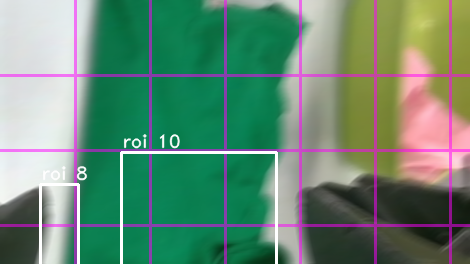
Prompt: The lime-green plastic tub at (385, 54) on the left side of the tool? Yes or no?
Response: No

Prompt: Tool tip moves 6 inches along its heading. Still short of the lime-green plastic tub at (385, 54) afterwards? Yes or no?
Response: Yes

